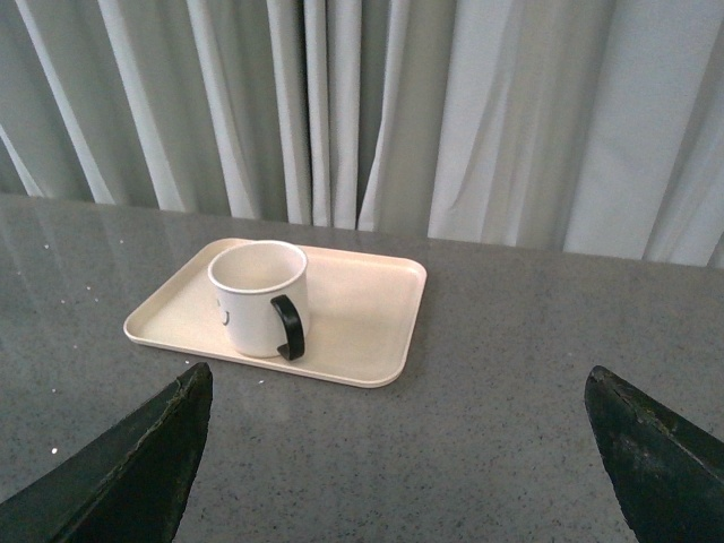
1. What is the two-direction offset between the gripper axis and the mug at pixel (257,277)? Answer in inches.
4.7 left, 6.6 down
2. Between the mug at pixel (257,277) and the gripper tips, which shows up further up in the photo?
the mug at pixel (257,277)
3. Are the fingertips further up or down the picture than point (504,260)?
down
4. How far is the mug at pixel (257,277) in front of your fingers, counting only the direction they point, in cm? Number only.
33.4
